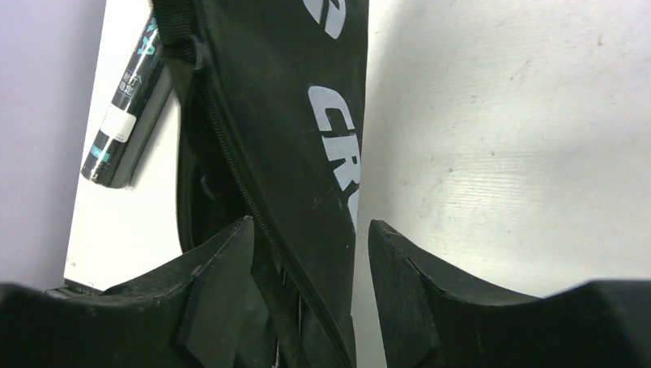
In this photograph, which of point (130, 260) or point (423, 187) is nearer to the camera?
point (423, 187)

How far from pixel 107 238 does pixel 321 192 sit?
51.9cm

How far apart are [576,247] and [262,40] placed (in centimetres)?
27.0

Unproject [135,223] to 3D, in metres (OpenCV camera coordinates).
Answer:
(-0.294, 0.061, 0.534)

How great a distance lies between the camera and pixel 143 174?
1.773 feet

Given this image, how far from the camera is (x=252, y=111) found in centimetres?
15.2

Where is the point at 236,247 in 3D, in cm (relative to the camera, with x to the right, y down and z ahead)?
(-3.0, 2.2, 11.8)

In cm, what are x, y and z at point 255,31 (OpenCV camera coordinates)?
(-3.2, -7.0, 16.0)

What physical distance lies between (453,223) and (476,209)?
0.023 m

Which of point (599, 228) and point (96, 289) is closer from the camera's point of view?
point (599, 228)

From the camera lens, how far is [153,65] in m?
0.488

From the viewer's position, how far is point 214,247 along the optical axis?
0.106 m

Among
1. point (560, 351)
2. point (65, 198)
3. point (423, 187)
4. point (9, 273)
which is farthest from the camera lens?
point (65, 198)

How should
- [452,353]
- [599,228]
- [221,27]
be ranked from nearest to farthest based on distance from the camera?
[452,353] → [221,27] → [599,228]

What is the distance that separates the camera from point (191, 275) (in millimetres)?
84

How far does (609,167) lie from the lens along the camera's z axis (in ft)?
0.876

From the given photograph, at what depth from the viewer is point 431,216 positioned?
0.323 meters

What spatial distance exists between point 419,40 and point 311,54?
0.198 m

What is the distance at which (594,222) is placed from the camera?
0.266 m

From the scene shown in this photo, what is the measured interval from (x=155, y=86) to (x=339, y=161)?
0.399m

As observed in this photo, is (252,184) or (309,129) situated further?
(309,129)

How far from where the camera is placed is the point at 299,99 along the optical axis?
7.41 inches

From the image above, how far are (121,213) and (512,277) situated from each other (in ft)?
1.816
